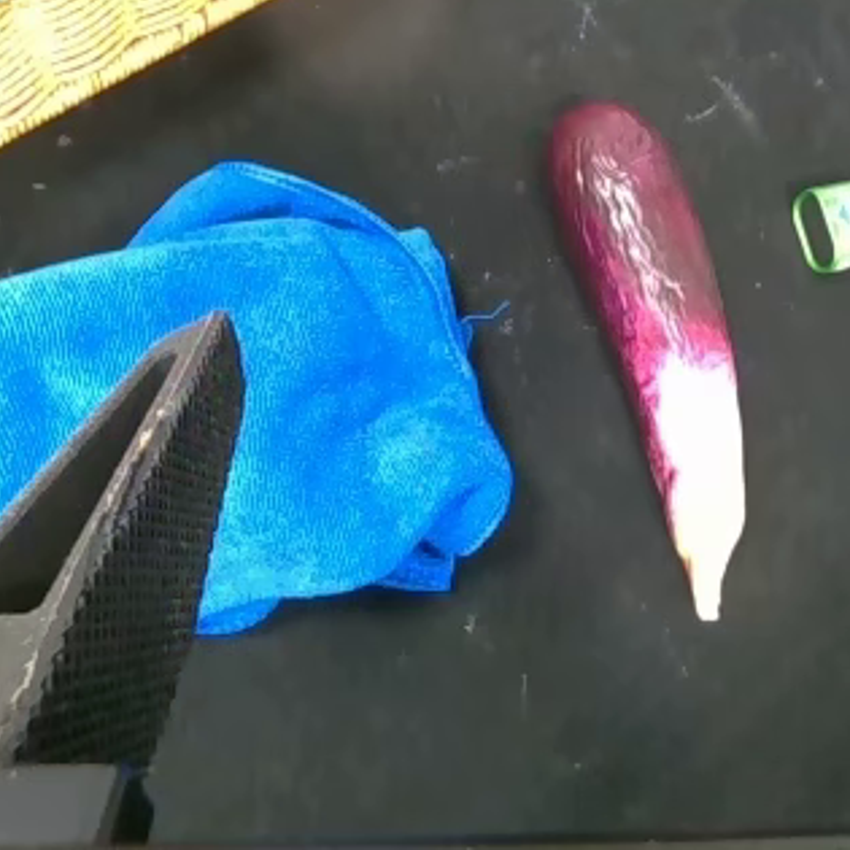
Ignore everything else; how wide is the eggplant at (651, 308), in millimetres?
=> 35 millimetres.
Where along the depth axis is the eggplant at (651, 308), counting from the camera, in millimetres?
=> 274 millimetres.
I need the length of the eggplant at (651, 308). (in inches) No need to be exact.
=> 6 inches.
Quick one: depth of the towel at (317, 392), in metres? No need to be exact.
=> 0.24 metres.
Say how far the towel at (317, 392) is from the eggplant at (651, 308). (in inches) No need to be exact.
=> 4 inches.
